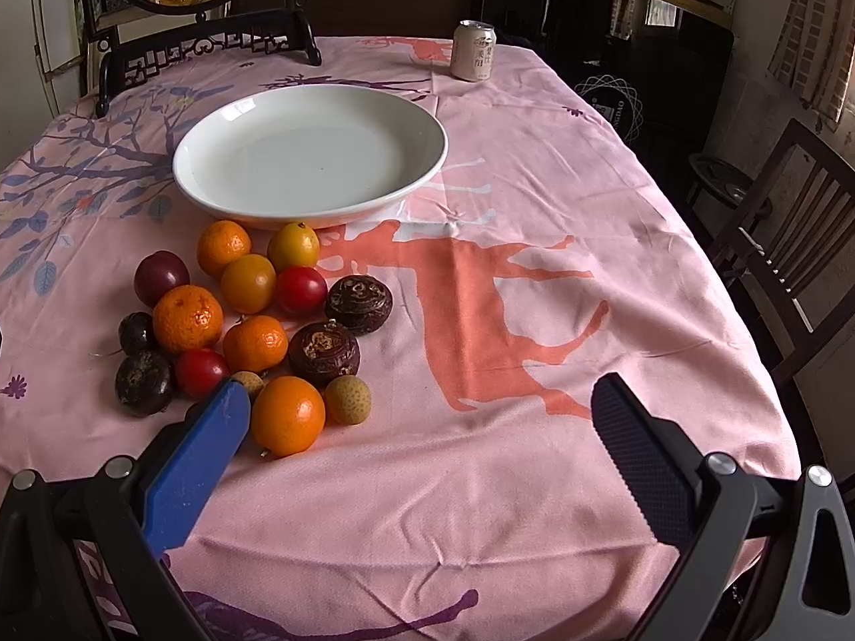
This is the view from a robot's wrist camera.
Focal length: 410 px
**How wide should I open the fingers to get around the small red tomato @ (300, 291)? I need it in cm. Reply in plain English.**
In reality, the small red tomato @ (300, 291) is 3.3 centimeters wide.

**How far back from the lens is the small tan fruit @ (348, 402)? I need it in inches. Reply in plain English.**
Measured from the camera, the small tan fruit @ (348, 402) is 7.7 inches away.

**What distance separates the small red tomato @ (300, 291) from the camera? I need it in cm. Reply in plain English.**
The estimated depth of the small red tomato @ (300, 291) from the camera is 24.2 centimeters.

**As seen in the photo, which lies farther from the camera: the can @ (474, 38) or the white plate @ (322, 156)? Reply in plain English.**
Comparing how far the can @ (474, 38) and the white plate @ (322, 156) are from the camera, the farther is the can.

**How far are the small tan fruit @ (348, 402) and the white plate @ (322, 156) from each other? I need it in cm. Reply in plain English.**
Between the small tan fruit @ (348, 402) and the white plate @ (322, 156), the distance is 26.1 centimeters.

